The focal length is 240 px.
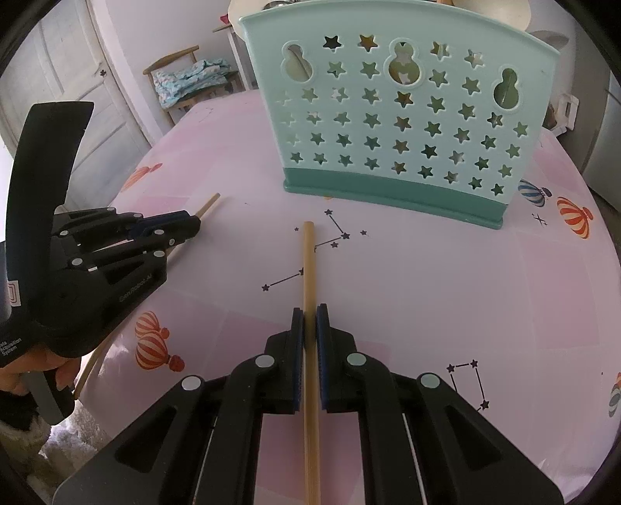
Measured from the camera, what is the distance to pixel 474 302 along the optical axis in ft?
0.386

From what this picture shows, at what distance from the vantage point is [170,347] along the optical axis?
13.0cm

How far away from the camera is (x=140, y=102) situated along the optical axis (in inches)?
39.39

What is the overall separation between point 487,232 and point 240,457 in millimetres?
194

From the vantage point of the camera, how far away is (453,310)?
0.118m

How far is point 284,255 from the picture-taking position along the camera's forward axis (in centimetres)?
15.9

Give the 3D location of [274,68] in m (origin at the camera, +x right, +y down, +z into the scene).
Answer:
(-0.020, -0.112, 0.109)

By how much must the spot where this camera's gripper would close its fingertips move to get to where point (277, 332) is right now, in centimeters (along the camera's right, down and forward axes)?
(-1.8, 0.6, 0.0)

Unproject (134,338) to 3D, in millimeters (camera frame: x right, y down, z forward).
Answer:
(-130, 61, 137)

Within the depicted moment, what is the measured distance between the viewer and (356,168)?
15.6cm

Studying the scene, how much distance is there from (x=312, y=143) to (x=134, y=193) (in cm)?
26.8

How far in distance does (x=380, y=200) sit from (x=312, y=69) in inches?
4.11

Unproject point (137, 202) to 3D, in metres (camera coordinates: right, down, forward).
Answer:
(-0.218, -0.069, 0.243)

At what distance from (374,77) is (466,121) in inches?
2.25

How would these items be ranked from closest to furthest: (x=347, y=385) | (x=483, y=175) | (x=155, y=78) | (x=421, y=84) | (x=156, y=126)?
(x=347, y=385) → (x=421, y=84) → (x=483, y=175) → (x=155, y=78) → (x=156, y=126)

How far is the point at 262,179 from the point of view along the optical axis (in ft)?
0.697

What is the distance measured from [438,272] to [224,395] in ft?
0.440

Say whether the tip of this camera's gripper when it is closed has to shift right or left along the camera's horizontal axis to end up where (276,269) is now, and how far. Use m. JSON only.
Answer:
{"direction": "left", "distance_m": 0.021}

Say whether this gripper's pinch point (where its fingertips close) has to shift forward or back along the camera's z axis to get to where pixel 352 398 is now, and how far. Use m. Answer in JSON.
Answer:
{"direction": "back", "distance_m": 0.063}

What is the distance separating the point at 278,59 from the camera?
0.337 feet

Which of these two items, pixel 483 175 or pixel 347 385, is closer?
pixel 347 385

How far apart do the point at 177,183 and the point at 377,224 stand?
0.227 metres

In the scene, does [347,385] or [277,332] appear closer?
[347,385]

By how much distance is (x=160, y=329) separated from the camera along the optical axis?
13.9 cm

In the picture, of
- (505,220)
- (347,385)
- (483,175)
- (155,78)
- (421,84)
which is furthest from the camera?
(155,78)

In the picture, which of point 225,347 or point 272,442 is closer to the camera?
point 272,442

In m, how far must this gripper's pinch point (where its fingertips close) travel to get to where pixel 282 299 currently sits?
0.023
